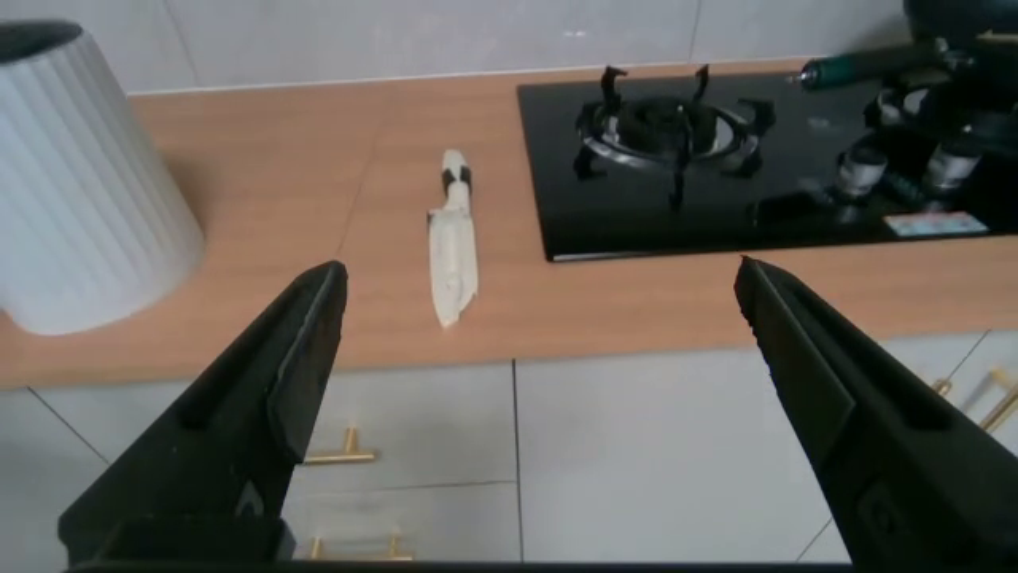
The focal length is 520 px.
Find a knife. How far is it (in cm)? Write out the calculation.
Position in the image: (450, 223)
Edge pixels: (430, 239), (473, 237)
Span in pixels = sqrt((473 - 430)**2 + (239 - 237)**2) = 43 px
Actual span ~ 3.7 cm
Depth = focal length * actual span / span in pixels = 520 * 3.7 / 43 = 44.7 cm
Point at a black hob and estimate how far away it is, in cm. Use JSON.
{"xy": [687, 164], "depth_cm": 54.1}
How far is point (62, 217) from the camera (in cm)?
36.9
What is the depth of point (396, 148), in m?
0.596
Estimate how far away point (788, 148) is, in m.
0.558
